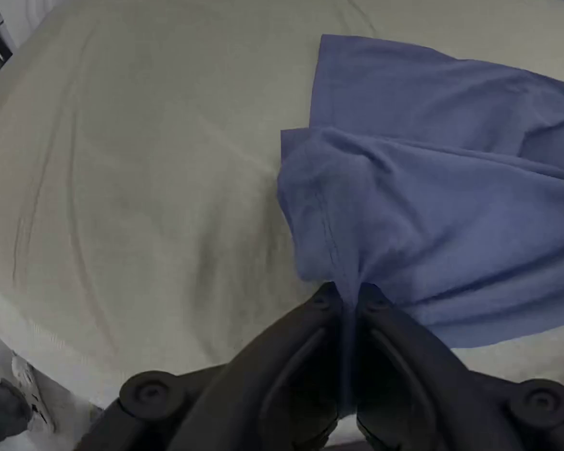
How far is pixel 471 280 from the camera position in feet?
0.445

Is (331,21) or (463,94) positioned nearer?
(463,94)

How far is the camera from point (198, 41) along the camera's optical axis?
273mm

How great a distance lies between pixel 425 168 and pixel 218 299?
15.9cm

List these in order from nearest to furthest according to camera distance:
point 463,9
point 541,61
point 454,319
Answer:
point 454,319, point 541,61, point 463,9

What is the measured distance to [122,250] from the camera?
19.8 cm

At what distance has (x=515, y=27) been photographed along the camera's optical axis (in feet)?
0.863

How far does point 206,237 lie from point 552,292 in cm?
24.7

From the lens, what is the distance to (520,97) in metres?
0.168

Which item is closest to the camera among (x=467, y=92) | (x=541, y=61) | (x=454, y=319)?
(x=454, y=319)

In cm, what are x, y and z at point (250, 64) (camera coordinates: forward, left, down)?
(24.7, 3.9, -16.0)

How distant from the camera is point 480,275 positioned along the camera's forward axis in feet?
0.444

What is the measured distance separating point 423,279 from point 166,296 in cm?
16.6

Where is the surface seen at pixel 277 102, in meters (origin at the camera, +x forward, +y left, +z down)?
(0.226, 0.007, -0.107)

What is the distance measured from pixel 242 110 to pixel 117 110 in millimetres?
146

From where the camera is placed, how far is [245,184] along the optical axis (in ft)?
0.665

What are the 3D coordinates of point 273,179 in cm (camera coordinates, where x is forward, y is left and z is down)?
(20.1, 0.7, -3.4)

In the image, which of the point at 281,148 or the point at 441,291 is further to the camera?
the point at 281,148

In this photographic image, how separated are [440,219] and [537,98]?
7.79 inches

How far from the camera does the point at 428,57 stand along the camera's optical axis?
0.689 feet

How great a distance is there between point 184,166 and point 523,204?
26.0cm

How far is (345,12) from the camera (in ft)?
0.895
